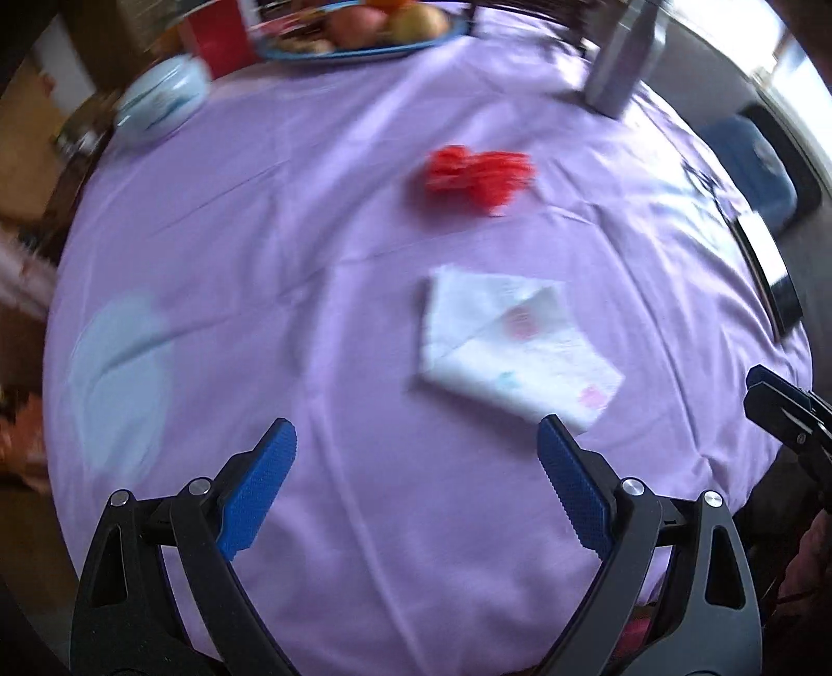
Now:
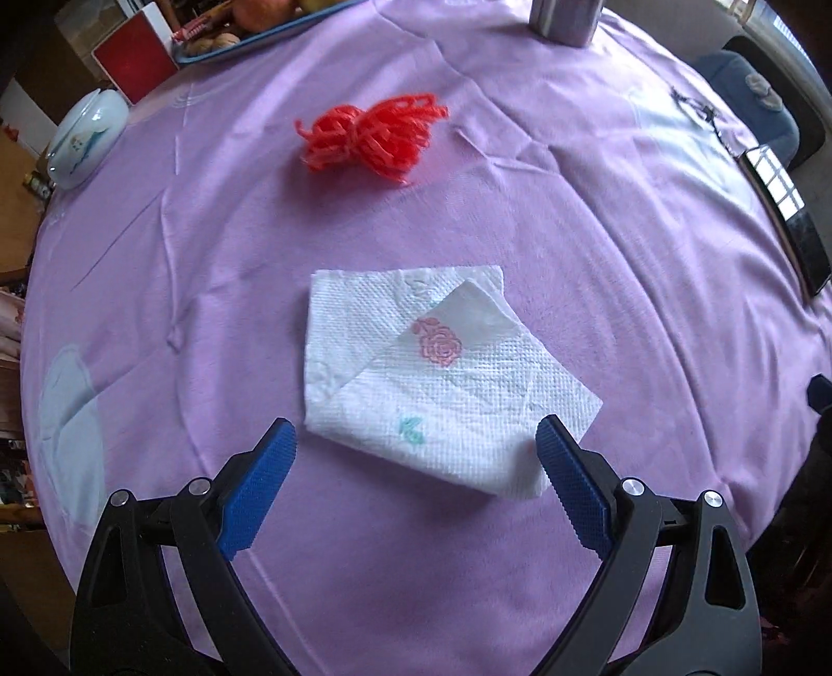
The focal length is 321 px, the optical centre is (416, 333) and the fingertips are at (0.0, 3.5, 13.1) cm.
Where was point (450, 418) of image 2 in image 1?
[528, 376]
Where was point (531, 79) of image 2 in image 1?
[580, 146]
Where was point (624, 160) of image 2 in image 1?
[642, 220]
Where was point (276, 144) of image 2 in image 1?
[391, 158]
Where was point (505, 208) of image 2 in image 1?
[562, 244]
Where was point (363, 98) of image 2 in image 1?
[462, 139]
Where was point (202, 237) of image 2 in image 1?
[323, 218]
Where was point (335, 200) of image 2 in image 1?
[443, 216]
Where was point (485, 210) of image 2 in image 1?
[549, 243]
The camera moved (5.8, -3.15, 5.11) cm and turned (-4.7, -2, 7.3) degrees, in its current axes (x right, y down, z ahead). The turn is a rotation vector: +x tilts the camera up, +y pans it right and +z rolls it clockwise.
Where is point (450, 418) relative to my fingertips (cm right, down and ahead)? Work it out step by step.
Match in image 1: (528, 376)
Lens distortion: too large to triangulate
Estimated depth ≈ 11.8 cm
Right of the camera = (x - centre x) · depth / focal length = (450 - 416) · 11.8 / 321 = 1.2 cm
Down from the camera = (y - centre y) · depth / focal length = (418 - 333) · 11.8 / 321 = 3.1 cm
Offset = (right, down, depth) - fingertips = (1.2, 3.1, 11.8) - (0.0, 3.5, 13.1) = (1.2, -0.4, -1.3) cm
Is that point where the fingertips would close? yes
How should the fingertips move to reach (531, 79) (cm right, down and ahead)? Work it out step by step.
Match in image 1: (580, 146)
Lens distortion: too large to triangulate
Estimated depth ≈ 17.5 cm
Right of the camera ≈ 8.7 cm
Down from the camera ≈ -19.4 cm
Offset = (right, down, depth) - fingertips = (8.7, -19.4, 17.5) - (0.0, 3.5, 13.1) = (8.7, -22.9, 4.4) cm
Is that point where the fingertips would close? no
